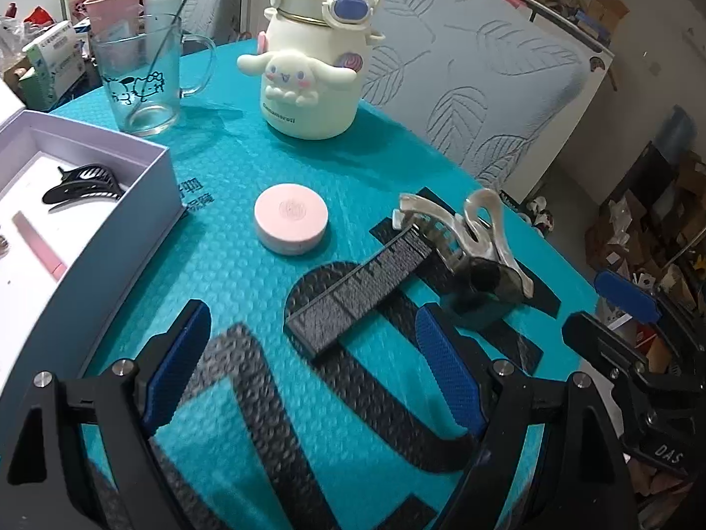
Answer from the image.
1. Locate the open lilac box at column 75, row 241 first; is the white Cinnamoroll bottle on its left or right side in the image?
Right
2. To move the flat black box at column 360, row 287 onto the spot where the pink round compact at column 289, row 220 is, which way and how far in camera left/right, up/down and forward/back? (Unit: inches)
Left: 1.7 in, then up: 1.6 in, then forward: 0.9 in
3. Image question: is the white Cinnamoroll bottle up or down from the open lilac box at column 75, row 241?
Up
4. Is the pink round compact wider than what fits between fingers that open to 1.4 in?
Yes
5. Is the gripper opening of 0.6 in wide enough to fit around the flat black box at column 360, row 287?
No
